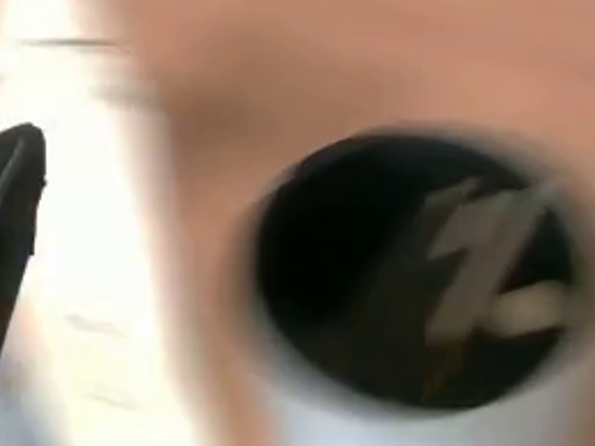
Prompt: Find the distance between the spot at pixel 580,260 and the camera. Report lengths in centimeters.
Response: 32.1 cm

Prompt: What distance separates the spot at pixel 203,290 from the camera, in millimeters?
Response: 590 mm

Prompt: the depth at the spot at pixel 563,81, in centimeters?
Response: 70.7 cm

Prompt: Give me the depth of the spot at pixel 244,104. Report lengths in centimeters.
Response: 74.8 cm

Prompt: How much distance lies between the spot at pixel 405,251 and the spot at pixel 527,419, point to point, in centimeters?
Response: 8.5 cm

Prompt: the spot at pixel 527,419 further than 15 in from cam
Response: nope

